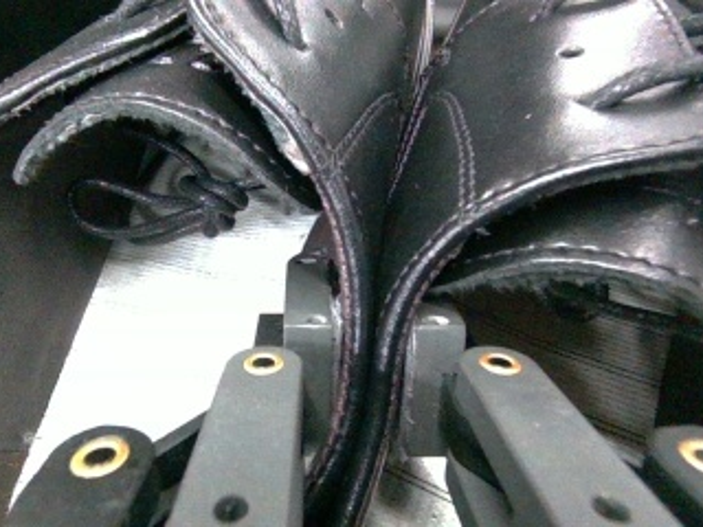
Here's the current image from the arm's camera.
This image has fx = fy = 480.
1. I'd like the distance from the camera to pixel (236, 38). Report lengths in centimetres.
It's 7.8 cm away.
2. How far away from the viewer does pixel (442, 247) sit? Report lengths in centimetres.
Estimated at 7.9 cm.
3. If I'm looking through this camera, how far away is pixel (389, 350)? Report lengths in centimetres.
Looks like 8.3 cm.
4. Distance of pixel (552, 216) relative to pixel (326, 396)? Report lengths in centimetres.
roughly 4.7 cm
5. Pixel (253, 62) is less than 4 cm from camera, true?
Nope
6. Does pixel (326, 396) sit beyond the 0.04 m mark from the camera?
Yep
